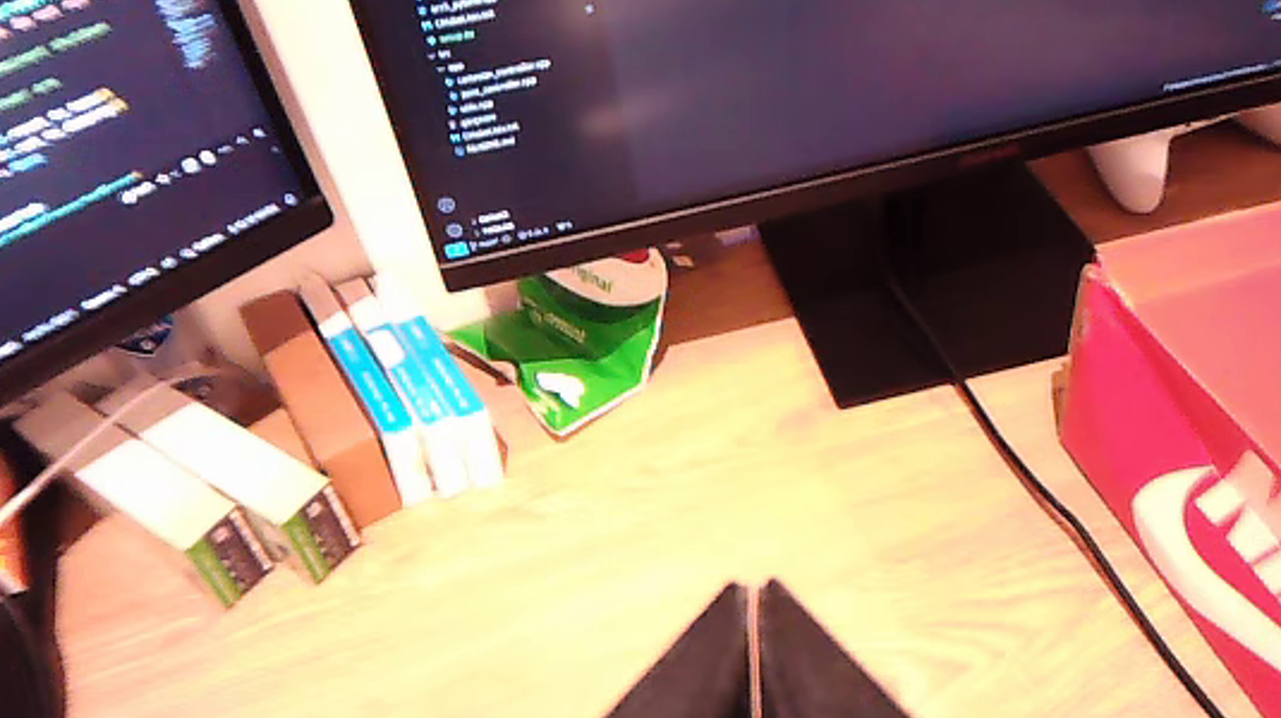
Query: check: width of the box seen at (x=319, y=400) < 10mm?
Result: No
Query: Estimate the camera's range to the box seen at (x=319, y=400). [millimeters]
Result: It's 560mm away.
